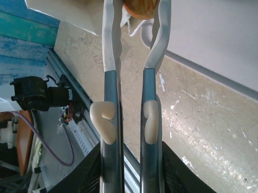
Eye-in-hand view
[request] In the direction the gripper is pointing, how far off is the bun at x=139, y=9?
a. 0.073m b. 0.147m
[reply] a. 0.073m
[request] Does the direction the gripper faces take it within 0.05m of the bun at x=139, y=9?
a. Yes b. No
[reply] b. No
